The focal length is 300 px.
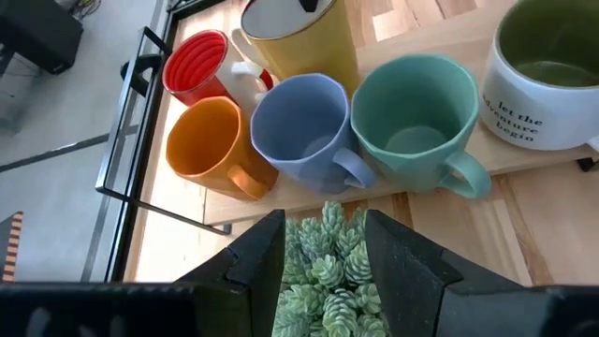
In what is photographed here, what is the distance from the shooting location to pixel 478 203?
301 millimetres

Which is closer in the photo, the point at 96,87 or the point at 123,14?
the point at 96,87

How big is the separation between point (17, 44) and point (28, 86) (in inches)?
19.24

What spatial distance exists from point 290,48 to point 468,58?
20.5 centimetres

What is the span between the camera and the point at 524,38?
0.817ft

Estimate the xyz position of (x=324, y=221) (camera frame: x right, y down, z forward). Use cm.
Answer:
(1.8, 3.9, 23.8)

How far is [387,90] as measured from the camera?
255mm

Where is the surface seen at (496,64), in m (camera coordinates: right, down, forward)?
(0.142, -0.078, 0.218)

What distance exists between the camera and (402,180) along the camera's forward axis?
0.825 ft

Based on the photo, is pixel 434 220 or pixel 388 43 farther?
pixel 388 43

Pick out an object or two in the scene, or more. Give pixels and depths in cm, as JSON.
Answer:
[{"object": "lavender-blue mug", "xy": [301, 132], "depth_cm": 31.1}]

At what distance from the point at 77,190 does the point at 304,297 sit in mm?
2368

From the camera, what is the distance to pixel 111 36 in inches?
112.84

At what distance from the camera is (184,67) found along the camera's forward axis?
36.1 centimetres

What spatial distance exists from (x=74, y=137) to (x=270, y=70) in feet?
8.824

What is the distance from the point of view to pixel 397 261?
0.260ft

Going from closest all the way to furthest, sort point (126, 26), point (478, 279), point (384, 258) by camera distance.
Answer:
point (478, 279), point (384, 258), point (126, 26)

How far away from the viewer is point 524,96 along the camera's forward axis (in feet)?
0.682
